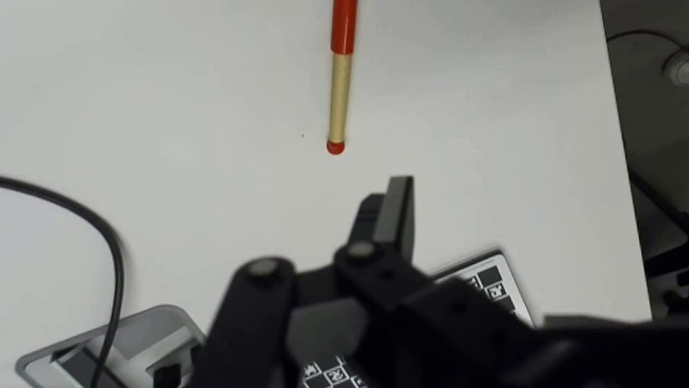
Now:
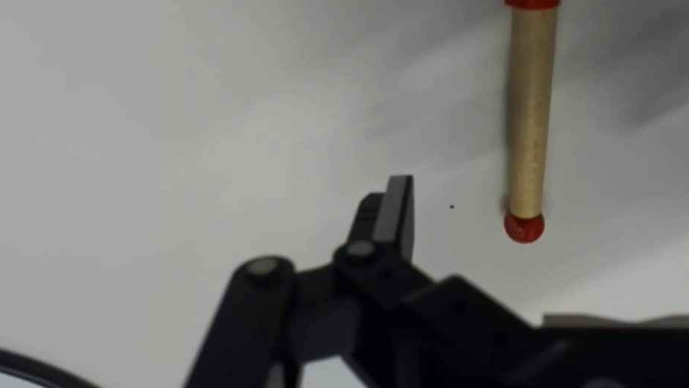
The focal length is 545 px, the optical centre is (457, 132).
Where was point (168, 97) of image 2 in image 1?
[170, 71]
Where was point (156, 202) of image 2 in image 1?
[154, 119]
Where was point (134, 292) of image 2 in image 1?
[132, 164]
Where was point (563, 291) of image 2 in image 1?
[354, 182]
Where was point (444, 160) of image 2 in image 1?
[300, 113]
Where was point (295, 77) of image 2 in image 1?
[233, 68]
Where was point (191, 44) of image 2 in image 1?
[186, 49]
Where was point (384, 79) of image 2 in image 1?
[275, 74]
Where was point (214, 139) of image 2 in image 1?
[189, 92]
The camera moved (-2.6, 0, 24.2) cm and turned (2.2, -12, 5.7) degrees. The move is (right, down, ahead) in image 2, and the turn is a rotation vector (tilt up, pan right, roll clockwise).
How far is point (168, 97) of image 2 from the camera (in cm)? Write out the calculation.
Match in image 1: (170, 71)
Lens distortion: small
Without the rotation = (170, 71) rotated by (-2.2, 12, -5.7) degrees = (300, 117)
Parallax in x = 300 − 168 = 132 px
Pixels from centre = 300 − 457 = -157 px
Depth = (focal length × move right − pixels from centre × move ahead) / parallax = (545 × (-2.6) − (-157) × 24.2) / 132 = (-1417 − (-3799.4)) / 132 = 2382.4 / 132 = 18.0 cm
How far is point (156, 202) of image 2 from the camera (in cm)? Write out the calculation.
Match in image 1: (154, 119)
Lens distortion: small
Without the rotation = (154, 119) rotated by (-2.2, 12, -5.7) degrees = (290, 162)
Parallax in x = 290 − 156 = 134 px
Pixels from centre = 290 − 457 = -167 px
Depth = (focal length × move right − pixels from centre × move ahead) / parallax = (545 × (-2.6) − (-167) × 24.2) / 134 = (-1417 − (-4041.4)) / 134 = 2624.4 / 134 = 19.6 cm
